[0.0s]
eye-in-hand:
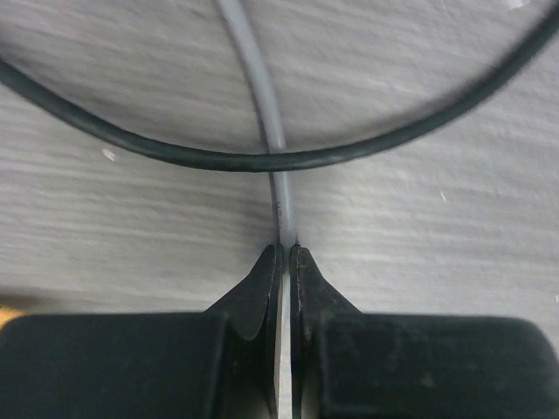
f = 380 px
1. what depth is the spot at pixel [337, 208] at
Roughly 148 millimeters
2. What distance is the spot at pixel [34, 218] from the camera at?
Roughly 131 millimeters
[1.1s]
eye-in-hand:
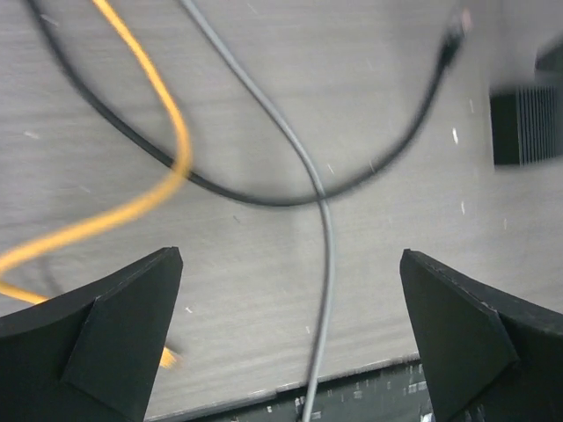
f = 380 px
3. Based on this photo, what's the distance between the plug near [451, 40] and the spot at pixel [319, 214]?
Roughly 182 millimeters
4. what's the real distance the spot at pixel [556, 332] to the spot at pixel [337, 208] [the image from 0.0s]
Roughly 152 millimeters
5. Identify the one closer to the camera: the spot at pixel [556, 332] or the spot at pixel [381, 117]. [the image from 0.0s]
The spot at pixel [381, 117]
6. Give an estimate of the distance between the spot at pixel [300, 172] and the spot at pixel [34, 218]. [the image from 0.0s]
Roughly 94 millimeters
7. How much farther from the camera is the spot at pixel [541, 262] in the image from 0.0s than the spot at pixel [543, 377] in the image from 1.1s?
115 millimeters
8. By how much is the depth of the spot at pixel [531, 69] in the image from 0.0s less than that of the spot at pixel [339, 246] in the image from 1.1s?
166 millimeters
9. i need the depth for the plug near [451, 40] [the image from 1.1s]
Roughly 306 millimeters
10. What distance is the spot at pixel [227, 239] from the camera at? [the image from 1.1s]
Roughly 287 millimeters
